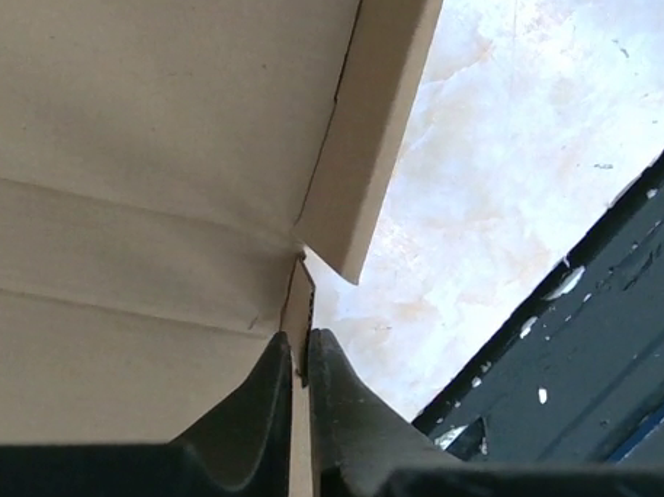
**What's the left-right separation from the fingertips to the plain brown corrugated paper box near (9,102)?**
left 2.9 inches

